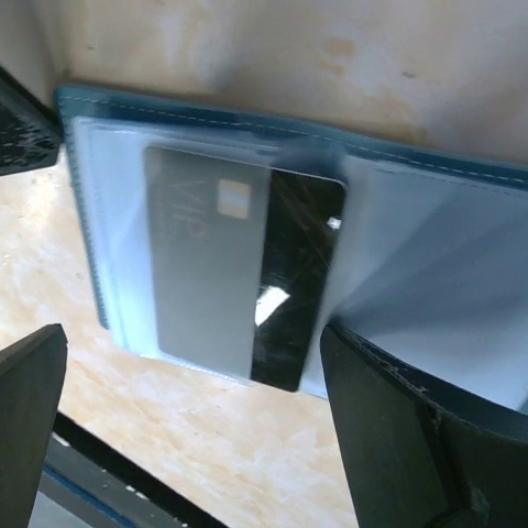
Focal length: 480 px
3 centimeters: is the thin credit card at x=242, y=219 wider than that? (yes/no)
Yes
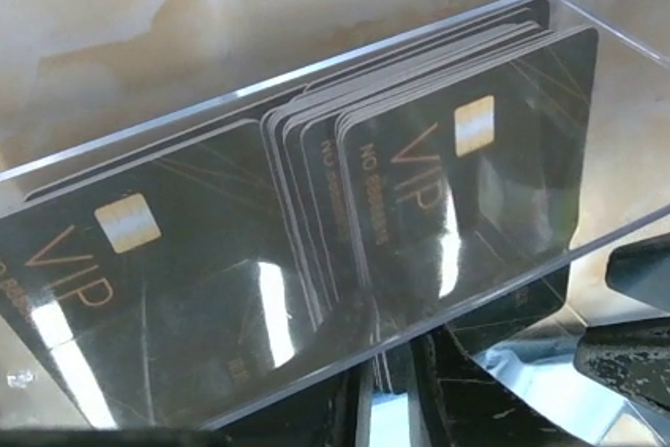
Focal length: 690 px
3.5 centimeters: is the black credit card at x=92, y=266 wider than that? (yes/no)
Yes
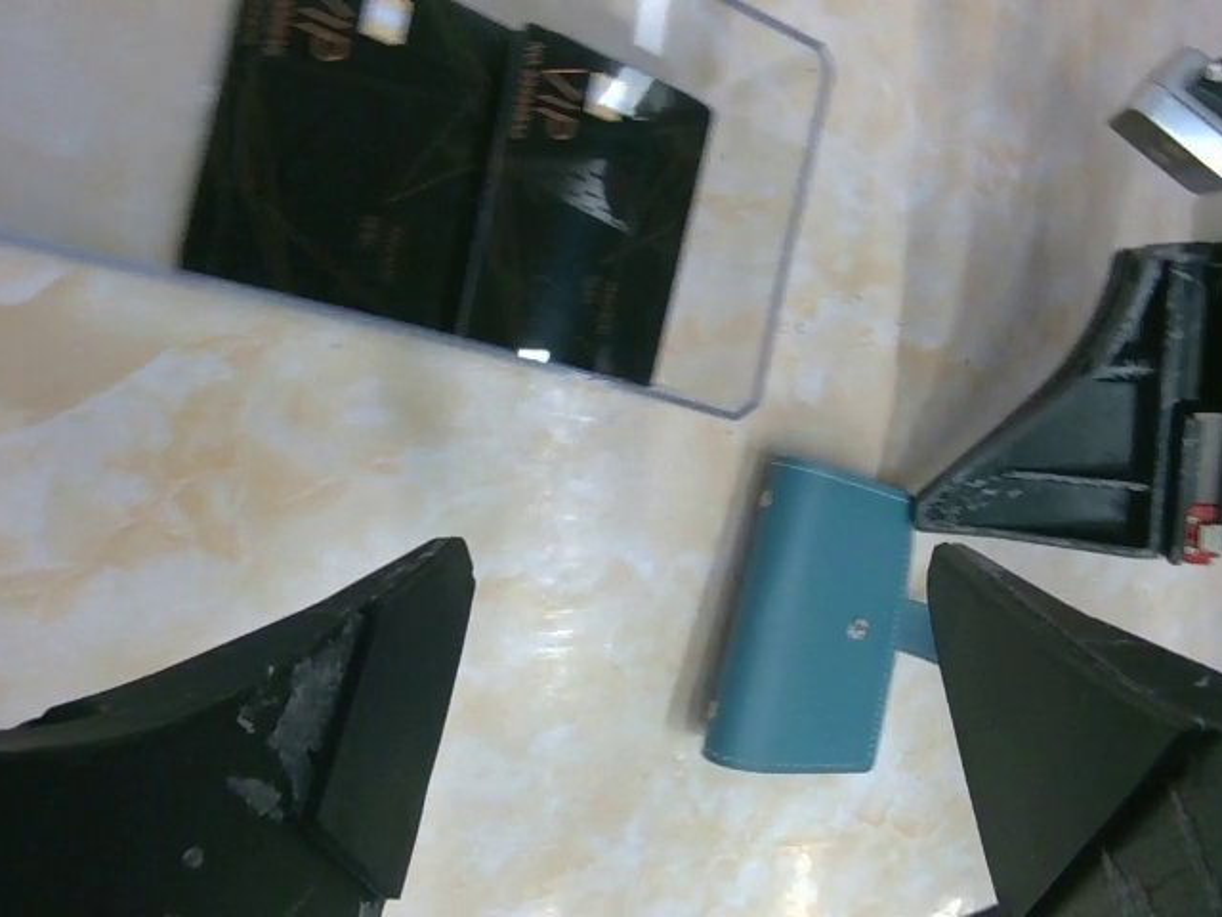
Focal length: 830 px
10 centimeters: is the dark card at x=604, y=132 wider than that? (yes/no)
No
